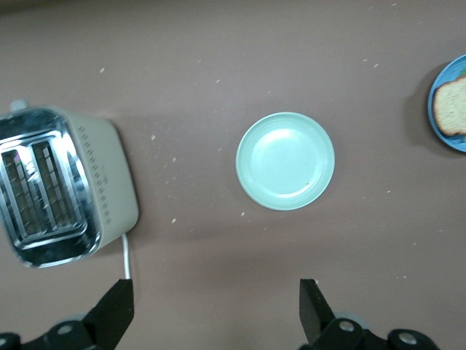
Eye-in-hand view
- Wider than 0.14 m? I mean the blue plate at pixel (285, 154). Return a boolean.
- True
